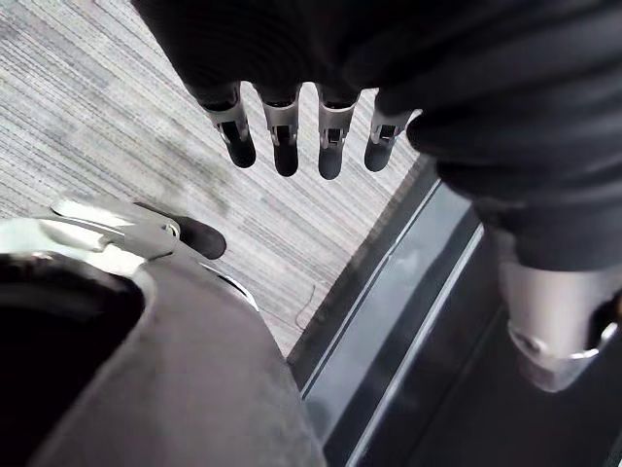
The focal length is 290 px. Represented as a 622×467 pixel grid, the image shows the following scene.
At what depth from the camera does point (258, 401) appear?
14.4 cm

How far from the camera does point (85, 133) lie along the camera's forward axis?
481 millimetres

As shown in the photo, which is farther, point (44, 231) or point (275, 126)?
point (44, 231)

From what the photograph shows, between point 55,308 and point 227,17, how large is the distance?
16.3cm

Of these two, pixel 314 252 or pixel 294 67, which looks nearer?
pixel 294 67

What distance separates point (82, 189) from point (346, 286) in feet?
1.722

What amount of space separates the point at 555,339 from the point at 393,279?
510 mm

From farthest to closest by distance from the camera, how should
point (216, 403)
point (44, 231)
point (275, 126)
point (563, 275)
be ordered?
point (44, 231) → point (275, 126) → point (216, 403) → point (563, 275)

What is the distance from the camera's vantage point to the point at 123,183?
0.509 metres

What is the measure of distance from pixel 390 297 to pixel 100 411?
537mm

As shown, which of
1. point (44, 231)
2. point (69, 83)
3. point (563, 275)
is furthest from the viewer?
point (69, 83)

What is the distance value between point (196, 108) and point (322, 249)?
36.4 cm

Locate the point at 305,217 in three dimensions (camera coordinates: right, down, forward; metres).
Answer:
(-0.032, -0.055, 0.633)

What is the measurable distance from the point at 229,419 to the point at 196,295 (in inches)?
3.71

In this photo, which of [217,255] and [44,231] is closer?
[44,231]

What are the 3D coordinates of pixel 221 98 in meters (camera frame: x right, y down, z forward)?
(-0.036, -0.051, 0.105)

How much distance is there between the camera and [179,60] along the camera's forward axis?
0.078 m

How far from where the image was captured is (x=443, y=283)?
24.62 inches

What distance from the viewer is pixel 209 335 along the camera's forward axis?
0.540ft

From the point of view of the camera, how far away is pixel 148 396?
109 millimetres

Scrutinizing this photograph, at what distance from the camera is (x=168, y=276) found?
0.199 meters

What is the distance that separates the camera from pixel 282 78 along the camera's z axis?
8.1 centimetres

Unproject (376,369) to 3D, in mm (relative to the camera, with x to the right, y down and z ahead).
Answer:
(112, 253, 594)
